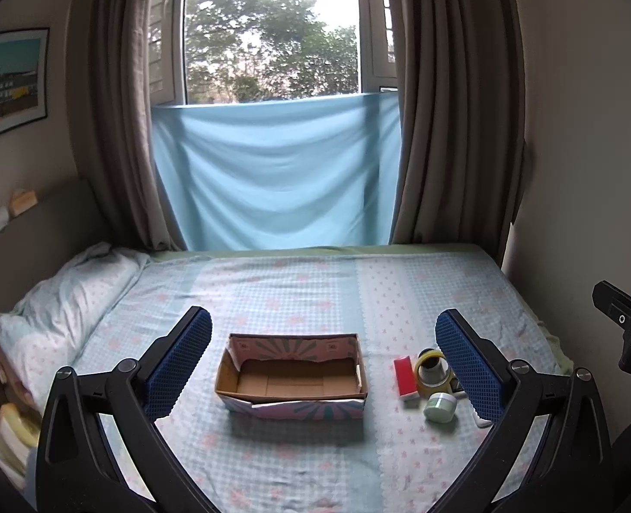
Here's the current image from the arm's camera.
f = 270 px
From the lens, the spot at pixel (307, 164) is about 1165mm away.
Looking at the spot at pixel (427, 195) and the spot at pixel (324, 412), the camera sits closer to the spot at pixel (324, 412).
In camera coordinates, the spot at pixel (536, 278) has a depth of 822mm.
